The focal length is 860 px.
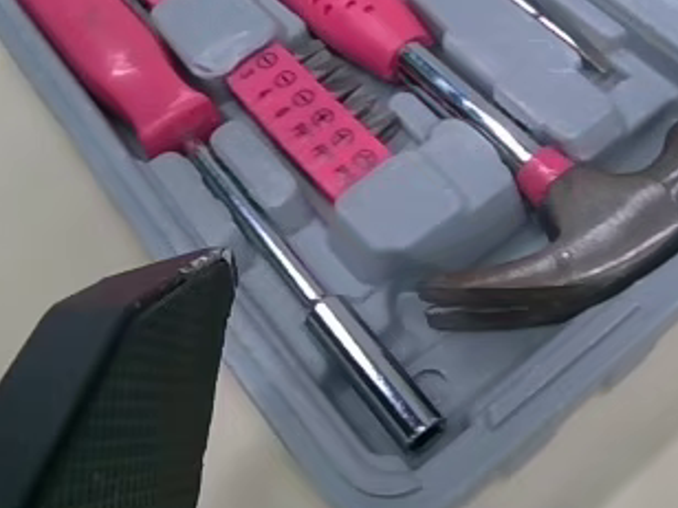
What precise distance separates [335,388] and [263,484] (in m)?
0.022

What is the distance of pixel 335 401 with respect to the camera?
0.546 feet

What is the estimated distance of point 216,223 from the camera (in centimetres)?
18.7

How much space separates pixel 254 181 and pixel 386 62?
4.3 cm

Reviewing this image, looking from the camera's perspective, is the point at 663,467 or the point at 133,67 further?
the point at 133,67

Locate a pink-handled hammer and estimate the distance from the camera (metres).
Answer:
(399, 25), 0.205 metres

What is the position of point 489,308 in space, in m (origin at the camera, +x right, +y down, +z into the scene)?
(0.029, 0.010, 0.166)

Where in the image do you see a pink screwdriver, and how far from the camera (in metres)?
(157, 93), 0.203 metres

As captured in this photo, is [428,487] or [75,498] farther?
[428,487]

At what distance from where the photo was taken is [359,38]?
205 millimetres

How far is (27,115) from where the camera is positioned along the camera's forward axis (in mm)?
232

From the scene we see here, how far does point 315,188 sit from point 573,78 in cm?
6.2

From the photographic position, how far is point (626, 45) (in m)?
0.190

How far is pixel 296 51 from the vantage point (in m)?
0.212

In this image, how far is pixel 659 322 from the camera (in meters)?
0.152

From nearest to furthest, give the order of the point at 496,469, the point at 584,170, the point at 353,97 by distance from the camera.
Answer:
1. the point at 496,469
2. the point at 584,170
3. the point at 353,97

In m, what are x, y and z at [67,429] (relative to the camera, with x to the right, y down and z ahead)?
(-0.019, 0.013, 0.067)

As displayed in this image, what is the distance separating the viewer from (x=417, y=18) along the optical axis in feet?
0.683
